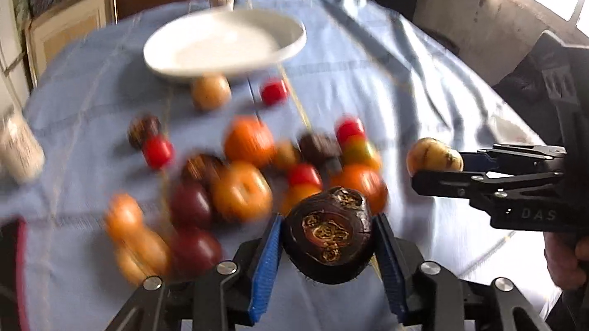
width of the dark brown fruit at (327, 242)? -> 42 millimeters
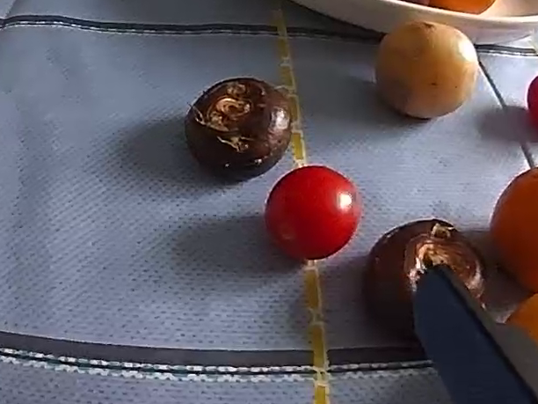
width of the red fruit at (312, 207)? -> 30 millimeters
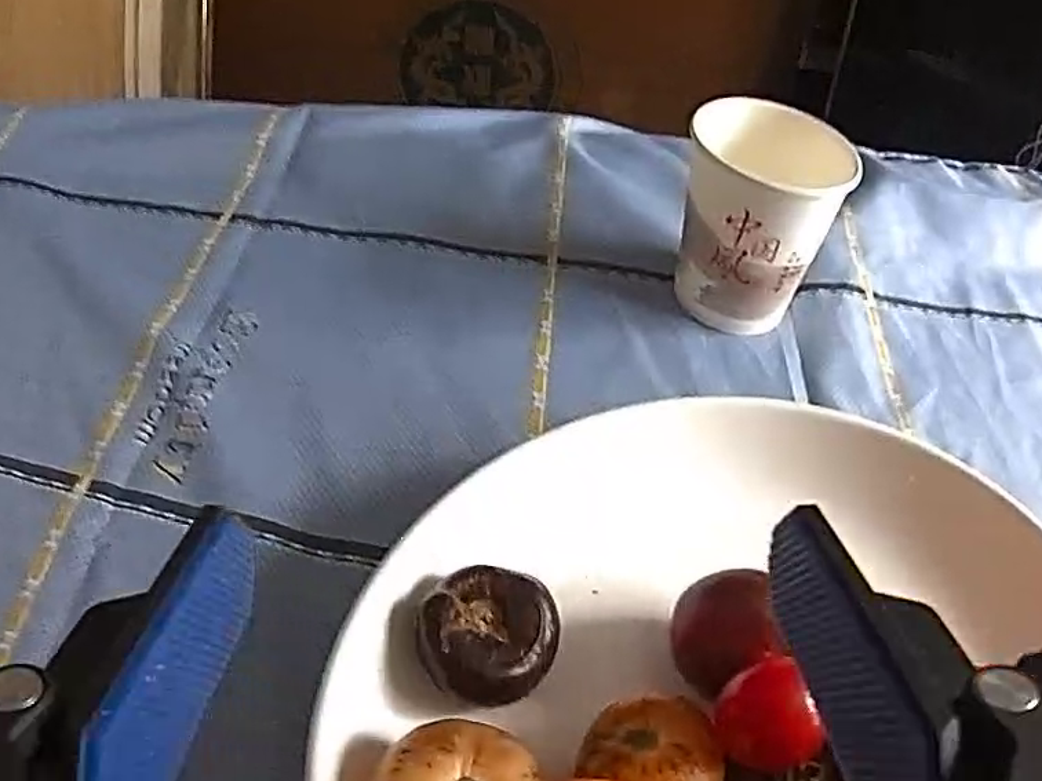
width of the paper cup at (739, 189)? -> 60 millimeters
